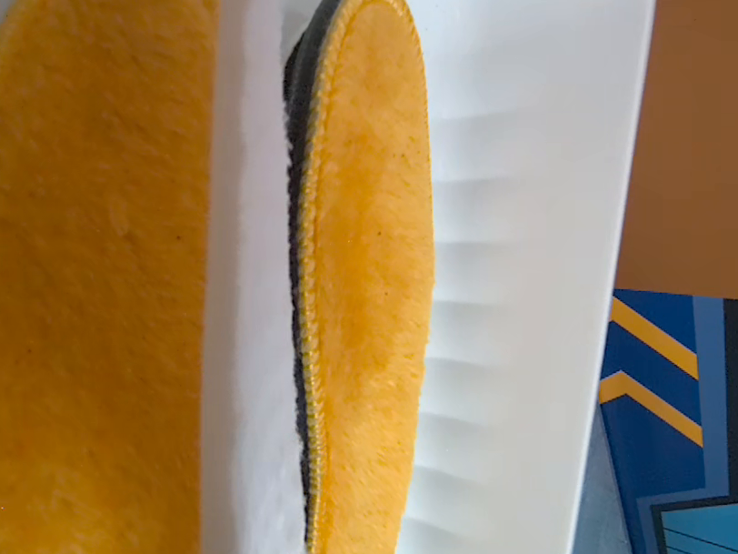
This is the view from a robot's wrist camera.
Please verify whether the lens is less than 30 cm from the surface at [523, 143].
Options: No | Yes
Yes
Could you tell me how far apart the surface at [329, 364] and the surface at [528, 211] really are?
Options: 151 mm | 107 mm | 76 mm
107 mm
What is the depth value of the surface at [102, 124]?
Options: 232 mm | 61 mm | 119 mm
119 mm
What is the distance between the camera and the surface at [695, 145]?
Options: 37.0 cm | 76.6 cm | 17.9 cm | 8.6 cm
37.0 cm
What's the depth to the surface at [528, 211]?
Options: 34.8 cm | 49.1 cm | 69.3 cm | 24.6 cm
24.6 cm
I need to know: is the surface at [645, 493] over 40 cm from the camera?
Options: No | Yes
Yes
